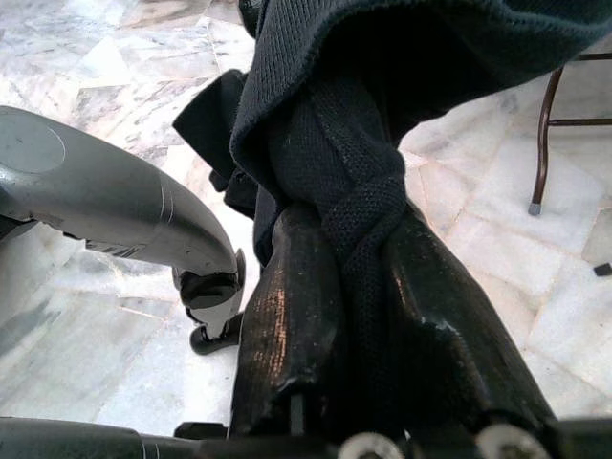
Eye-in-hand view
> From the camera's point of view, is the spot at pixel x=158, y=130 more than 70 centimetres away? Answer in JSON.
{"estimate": true}
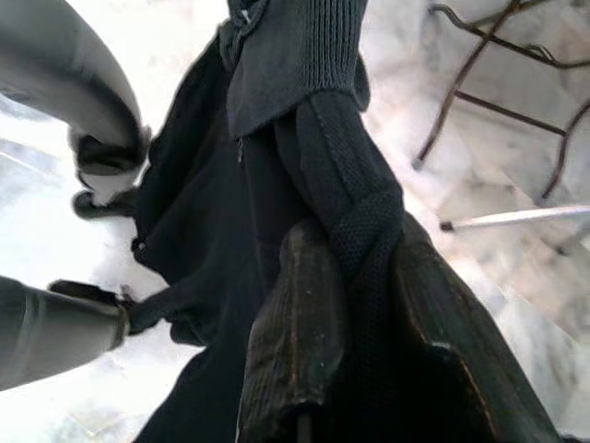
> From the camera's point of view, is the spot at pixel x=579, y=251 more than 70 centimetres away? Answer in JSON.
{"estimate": true}
